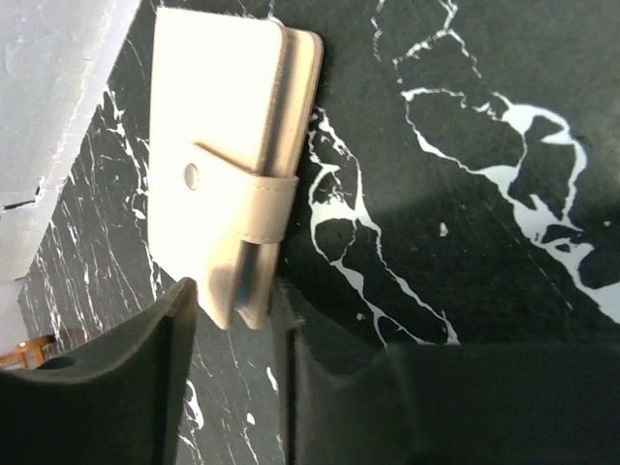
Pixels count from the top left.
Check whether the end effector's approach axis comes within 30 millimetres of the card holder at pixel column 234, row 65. No.
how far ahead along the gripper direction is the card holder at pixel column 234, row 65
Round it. 4 centimetres ahead.
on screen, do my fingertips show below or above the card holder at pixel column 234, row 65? In the image, the fingertips are below the card holder at pixel column 234, row 65.
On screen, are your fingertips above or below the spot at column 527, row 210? In the frame, the fingertips are below the spot at column 527, row 210.
